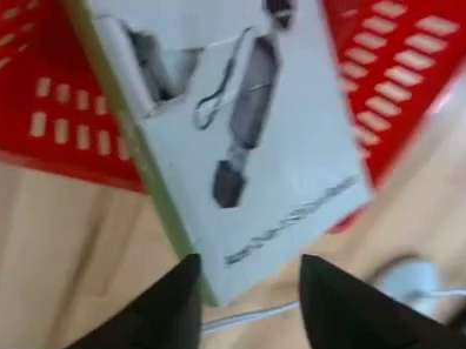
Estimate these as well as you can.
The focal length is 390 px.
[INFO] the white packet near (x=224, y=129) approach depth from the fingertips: 28 millimeters
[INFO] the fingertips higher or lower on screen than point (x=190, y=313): higher
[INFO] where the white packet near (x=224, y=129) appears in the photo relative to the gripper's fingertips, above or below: above
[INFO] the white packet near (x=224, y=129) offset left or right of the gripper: 10 millimeters left
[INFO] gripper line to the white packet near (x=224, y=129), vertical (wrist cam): 37 millimeters up
